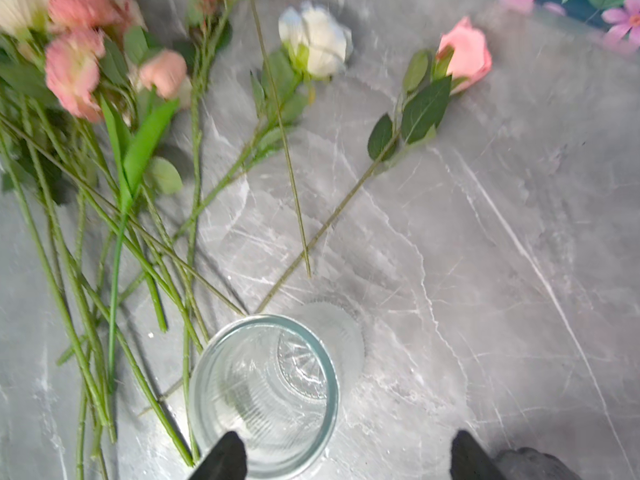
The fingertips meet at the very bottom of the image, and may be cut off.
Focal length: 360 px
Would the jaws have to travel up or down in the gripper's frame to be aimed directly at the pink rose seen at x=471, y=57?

Up.

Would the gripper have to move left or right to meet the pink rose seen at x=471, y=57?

Right.

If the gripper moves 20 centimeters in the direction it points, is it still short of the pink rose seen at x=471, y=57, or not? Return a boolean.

True

